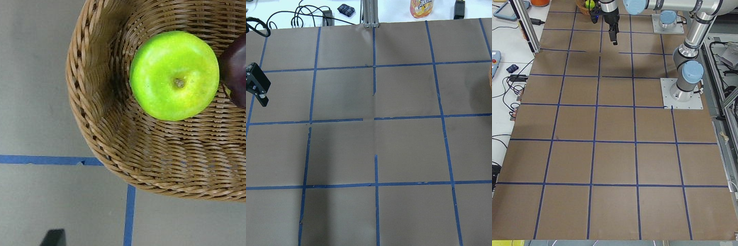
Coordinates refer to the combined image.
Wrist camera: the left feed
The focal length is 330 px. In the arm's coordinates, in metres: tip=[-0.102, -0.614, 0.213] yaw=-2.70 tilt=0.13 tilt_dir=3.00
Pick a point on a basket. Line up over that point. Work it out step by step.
Basket: pixel (88, 108)
Where the gripper would land: (132, 141)
Error right in the image ≈ -0.040 m
Error up in the image ≈ 0.041 m
Image right, in the arm's axes = (cos(yaw), sin(yaw)) = (cos(-2.70), sin(-2.70)) = (-0.904, -0.427)
Image up, in the arm's axes = (-sin(yaw), cos(yaw)) = (0.427, -0.904)
Move = error right * image right + error up * image up = -0.040 * (-0.904, -0.427) + 0.041 * (0.427, -0.904) = (0.054, -0.020) m
Target = tip + move = (-0.102, -0.614) + (0.054, -0.020) = (-0.048, -0.634) m
Length of the move = sqrt(0.054^2 + (-0.020)^2) = 0.058 m
Lined up before moving (within 0.02 m)? 0.058 >= 0.02, so no
